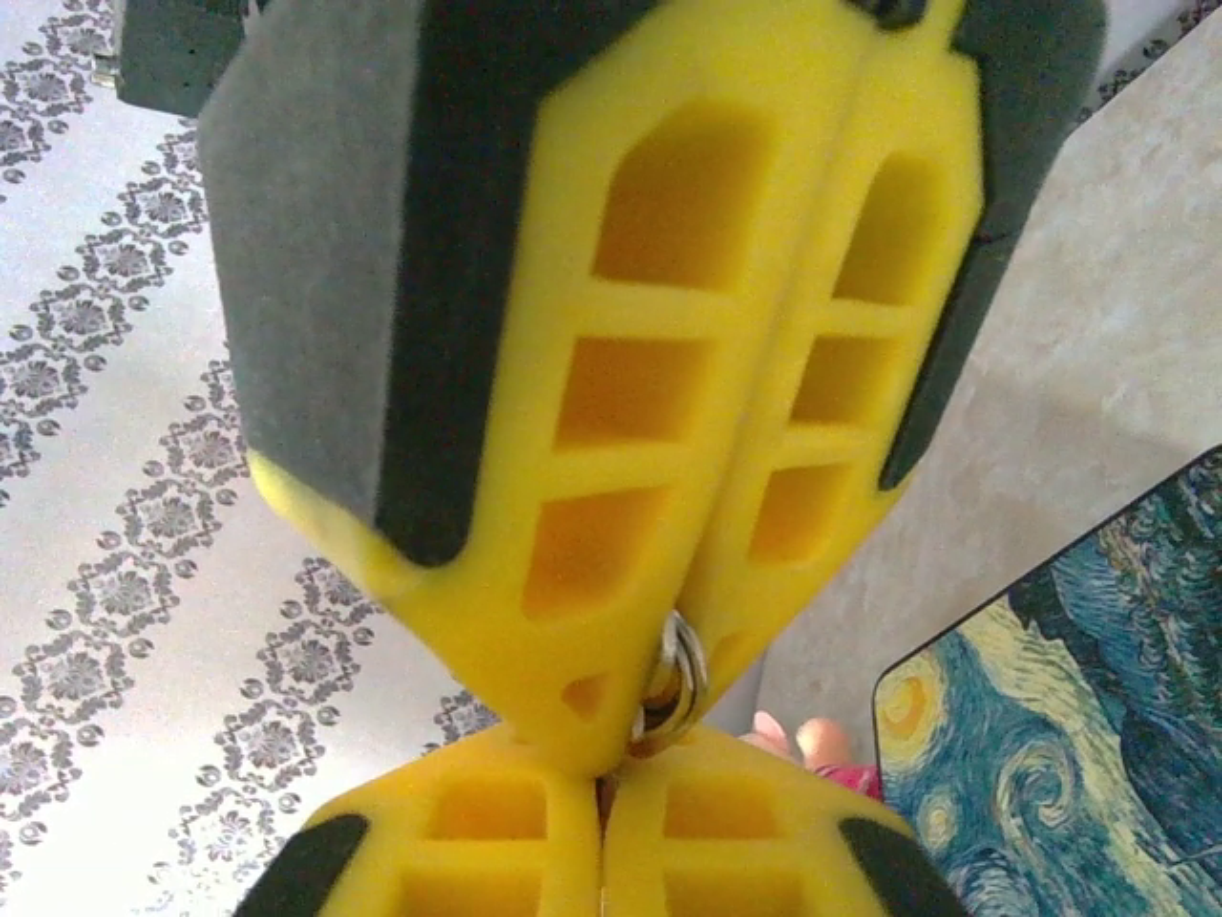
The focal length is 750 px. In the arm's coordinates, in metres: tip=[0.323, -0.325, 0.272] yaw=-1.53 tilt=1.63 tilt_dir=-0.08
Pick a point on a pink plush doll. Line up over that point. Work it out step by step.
Pink plush doll: pixel (821, 740)
Where the gripper would land: right of the image
Error right in the image ≈ -0.136 m
Error up in the image ≈ 0.263 m
Image right, in the arm's axes = (cos(yaw), sin(yaw)) = (cos(-1.53), sin(-1.53)) = (0.041, -0.999)
Image up, in the arm's axes = (-sin(yaw), cos(yaw)) = (0.999, 0.041)
Move = error right × image right + error up × image up = -0.136 × (0.041, -0.999) + 0.263 × (0.999, 0.041) = (0.257, 0.147) m
Target = tip + move = (0.323, -0.325) + (0.257, 0.147) = (0.580, -0.178) m
Distance to move = √(0.257² + 0.147²) = 0.296 m
Lined up to begin with (within 0.02 m)? 0.296 ≥ 0.02, so no
